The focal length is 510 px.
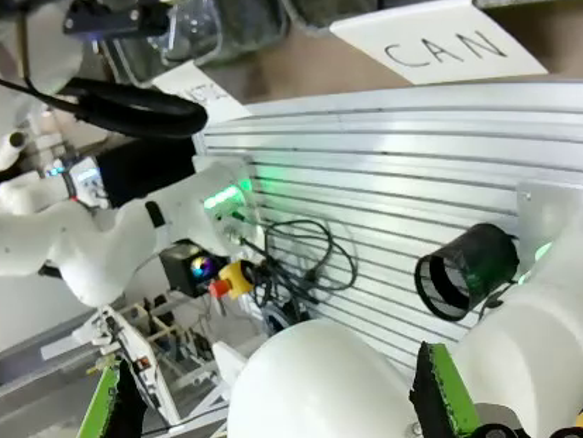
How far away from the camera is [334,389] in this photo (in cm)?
28.8

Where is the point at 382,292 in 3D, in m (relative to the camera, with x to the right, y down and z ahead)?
(0.147, 0.117, 0.813)

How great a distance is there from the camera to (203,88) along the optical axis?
586 mm

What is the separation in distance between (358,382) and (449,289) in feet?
1.09

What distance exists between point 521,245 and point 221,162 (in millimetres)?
683

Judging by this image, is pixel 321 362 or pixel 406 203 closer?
pixel 321 362

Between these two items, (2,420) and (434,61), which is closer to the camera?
(434,61)

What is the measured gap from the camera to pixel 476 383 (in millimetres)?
294

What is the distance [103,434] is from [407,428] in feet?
0.67

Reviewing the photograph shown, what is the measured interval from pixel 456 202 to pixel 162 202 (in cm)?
61.1

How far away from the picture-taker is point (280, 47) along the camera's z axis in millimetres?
548

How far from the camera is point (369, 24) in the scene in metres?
0.32

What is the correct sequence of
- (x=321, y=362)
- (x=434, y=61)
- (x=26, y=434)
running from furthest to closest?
(x=26, y=434) → (x=434, y=61) → (x=321, y=362)

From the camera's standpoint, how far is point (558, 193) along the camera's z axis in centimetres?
48.2

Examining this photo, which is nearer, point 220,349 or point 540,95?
point 540,95

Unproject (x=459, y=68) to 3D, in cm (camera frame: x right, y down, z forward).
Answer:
(11.9, -10.7, 33.9)

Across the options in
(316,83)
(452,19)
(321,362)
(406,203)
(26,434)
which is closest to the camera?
(452,19)

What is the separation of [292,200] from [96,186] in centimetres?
134.9

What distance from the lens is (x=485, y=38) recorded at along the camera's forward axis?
282 millimetres

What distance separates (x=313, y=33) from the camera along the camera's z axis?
378 millimetres

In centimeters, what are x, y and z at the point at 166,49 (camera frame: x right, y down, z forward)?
(-17.7, -24.6, 69.8)

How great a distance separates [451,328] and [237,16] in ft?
1.67

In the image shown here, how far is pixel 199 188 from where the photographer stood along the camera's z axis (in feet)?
3.40
